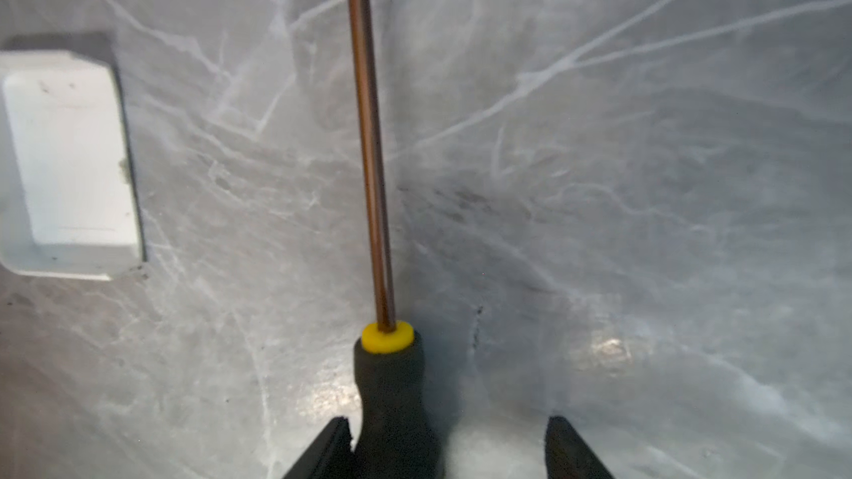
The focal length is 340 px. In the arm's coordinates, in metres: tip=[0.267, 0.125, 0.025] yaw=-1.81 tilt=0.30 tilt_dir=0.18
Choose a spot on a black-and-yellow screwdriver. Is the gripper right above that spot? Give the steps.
Black-and-yellow screwdriver: at (394, 420)
Spot straight below the gripper: (443, 435)
Offset right in the picture ≈ -0.011 m
Offset up in the picture ≈ 0.011 m
Picture right, in the arm's axes = (cos(yaw), sin(yaw)) = (cos(-1.81), sin(-1.81)) = (-0.237, -0.972)
Picture up, in the arm's axes = (-sin(yaw), cos(yaw)) = (0.972, -0.237)
Move = offset right × picture right + offset up × picture up = -0.011 × (-0.237, -0.972) + 0.011 × (0.972, -0.237) = (0.013, 0.008) m
Target = tip + move = (0.267, 0.125) + (0.013, 0.008) = (0.280, 0.133) m
Distance to move = √(0.013² + 0.008²) = 0.015 m
Lined up (within 0.02 m)? 0.015 < 0.02, so yes
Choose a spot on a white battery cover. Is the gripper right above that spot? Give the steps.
White battery cover: at (66, 160)
Spot straight below the gripper: (443, 435)
Offset right in the picture ≈ -0.109 m
Offset up in the picture ≈ 0.071 m
Picture right, in the arm's axes = (cos(yaw), sin(yaw)) = (cos(-1.81), sin(-1.81)) = (-0.237, -0.972)
Picture up, in the arm's axes = (-sin(yaw), cos(yaw)) = (0.972, -0.237)
Move = offset right × picture right + offset up × picture up = -0.109 × (-0.237, -0.972) + 0.071 × (0.972, -0.237) = (0.095, 0.089) m
Target = tip + move = (0.267, 0.125) + (0.095, 0.089) = (0.362, 0.214) m
Distance to move = √(0.095² + 0.089²) = 0.130 m
Lined up (within 0.02 m)? 0.130 ≥ 0.02, so no
